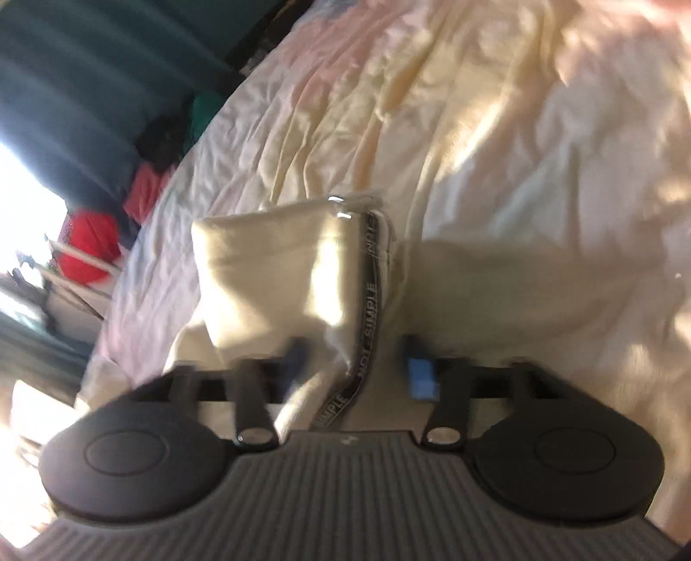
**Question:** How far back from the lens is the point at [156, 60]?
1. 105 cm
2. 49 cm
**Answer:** 1

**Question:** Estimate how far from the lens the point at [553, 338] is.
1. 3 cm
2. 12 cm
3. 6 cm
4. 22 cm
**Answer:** 2

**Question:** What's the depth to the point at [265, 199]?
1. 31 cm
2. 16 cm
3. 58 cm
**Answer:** 1

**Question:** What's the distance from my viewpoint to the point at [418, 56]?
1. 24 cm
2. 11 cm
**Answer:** 1

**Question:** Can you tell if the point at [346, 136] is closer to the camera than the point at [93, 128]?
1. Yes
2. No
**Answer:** 1

